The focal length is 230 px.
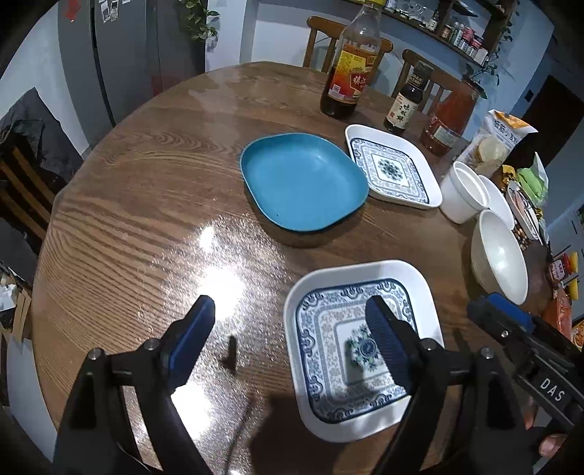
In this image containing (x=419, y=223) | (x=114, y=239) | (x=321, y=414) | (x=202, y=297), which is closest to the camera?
(x=202, y=297)

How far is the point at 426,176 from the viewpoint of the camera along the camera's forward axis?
0.298 m

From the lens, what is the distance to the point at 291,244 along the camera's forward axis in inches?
8.22

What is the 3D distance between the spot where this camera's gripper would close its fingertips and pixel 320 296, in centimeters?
6.0

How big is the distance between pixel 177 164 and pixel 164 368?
0.236m

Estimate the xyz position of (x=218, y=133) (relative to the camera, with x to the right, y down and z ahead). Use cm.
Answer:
(-10.2, -14.3, 27.0)

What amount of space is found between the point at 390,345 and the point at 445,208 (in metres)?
0.272

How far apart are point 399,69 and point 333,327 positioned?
1.397 metres

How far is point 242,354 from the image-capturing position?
0.155 meters

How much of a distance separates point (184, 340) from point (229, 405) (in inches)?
4.06

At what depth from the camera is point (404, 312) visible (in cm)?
19.0

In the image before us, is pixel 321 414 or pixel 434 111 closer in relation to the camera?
pixel 321 414

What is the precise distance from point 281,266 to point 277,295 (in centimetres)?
2.7

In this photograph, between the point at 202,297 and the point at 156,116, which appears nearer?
the point at 202,297

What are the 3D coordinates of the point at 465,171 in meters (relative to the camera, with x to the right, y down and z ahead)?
(0.272, -0.106, 0.265)

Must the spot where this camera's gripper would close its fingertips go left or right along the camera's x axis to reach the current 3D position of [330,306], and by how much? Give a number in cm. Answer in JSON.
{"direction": "right", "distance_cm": 3.2}

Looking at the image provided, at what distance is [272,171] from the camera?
9.51 inches

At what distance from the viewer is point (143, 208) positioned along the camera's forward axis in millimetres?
197

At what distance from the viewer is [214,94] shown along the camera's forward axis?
12.84 inches

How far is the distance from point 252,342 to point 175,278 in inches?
3.36

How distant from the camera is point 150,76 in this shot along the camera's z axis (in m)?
0.667

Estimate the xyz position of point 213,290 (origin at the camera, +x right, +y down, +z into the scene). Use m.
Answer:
(-0.066, 0.043, 0.175)

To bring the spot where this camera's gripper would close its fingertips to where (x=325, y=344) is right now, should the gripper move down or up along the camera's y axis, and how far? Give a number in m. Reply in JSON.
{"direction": "down", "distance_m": 0.051}

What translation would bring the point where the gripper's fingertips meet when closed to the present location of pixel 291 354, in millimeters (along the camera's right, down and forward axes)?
(-1, 55, 27)

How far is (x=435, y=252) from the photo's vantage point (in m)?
0.240

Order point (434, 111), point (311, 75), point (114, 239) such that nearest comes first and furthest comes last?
point (114, 239)
point (434, 111)
point (311, 75)

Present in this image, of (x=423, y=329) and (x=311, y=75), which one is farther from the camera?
(x=311, y=75)
